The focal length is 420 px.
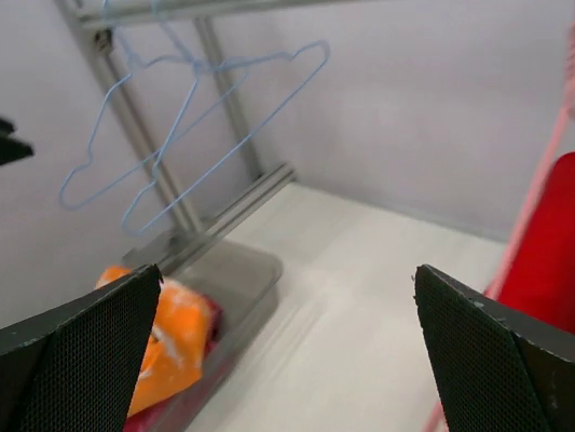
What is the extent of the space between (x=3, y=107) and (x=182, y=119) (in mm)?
329

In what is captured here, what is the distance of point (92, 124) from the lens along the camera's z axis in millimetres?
778

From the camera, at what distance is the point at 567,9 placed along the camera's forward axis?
493 millimetres

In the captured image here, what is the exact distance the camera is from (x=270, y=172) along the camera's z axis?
103.8 cm

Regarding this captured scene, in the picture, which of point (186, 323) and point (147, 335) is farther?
point (186, 323)

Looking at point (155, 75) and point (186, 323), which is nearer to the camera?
point (186, 323)

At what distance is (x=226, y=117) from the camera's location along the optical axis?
99.4cm

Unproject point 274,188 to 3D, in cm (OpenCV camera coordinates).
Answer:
(-3.0, -6.4, 98.7)

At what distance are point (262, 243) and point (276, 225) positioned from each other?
0.06 meters

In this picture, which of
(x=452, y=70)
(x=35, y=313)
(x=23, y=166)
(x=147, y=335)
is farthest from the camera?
(x=35, y=313)

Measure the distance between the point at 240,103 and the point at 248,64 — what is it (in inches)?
3.84

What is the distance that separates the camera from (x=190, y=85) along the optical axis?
0.90 metres

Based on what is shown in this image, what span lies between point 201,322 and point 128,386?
453 millimetres

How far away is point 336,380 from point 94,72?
0.66 meters

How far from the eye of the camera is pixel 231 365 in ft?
2.00

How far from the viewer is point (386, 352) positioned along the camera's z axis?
1.976ft

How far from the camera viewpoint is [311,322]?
2.233 ft

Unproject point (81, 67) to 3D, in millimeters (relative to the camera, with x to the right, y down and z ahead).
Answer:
(-360, -259, 737)

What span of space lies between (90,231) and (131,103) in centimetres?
26.4

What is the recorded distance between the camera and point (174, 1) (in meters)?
0.51

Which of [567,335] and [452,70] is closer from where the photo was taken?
[567,335]

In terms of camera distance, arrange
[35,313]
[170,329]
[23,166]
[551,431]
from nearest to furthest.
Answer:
[551,431] → [170,329] → [23,166] → [35,313]

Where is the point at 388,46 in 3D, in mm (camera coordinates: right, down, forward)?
(170, -282, 701)
